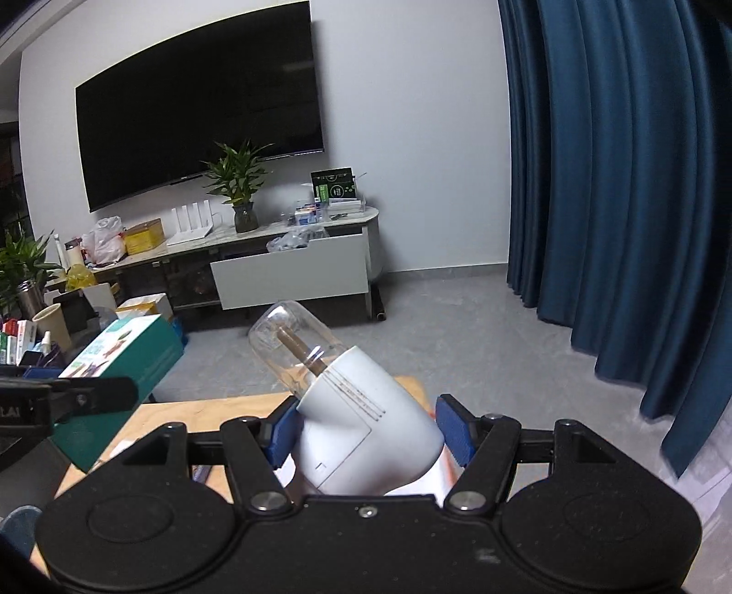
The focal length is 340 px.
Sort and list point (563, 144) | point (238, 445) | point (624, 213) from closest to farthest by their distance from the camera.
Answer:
point (238, 445), point (624, 213), point (563, 144)

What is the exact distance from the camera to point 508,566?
0.038 metres

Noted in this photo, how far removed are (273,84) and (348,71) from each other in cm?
35.0

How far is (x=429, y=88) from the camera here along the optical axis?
51.55 inches

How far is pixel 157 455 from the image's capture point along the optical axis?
71 mm

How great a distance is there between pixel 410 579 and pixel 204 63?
6.056 ft

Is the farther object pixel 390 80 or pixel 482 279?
pixel 482 279

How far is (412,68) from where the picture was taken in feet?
4.138

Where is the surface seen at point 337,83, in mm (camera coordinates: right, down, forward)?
(-146, -1101, 1299)

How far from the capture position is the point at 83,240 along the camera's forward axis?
1.191m

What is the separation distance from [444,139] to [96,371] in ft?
5.434

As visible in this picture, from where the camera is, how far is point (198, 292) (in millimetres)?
1458

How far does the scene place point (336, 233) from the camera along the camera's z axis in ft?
4.293

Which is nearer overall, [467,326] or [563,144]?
[563,144]

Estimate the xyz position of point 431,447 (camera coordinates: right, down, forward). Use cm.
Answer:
(2.1, 4.3, 11.1)

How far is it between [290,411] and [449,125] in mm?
1656

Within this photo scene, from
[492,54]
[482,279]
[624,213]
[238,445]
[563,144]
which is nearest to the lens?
[238,445]

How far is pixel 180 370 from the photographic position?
1.271 m

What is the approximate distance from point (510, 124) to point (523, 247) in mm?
607

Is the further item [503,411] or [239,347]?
[239,347]

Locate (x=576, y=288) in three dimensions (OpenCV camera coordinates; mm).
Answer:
(844, -136, 1206)

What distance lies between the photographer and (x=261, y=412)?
47.7 centimetres
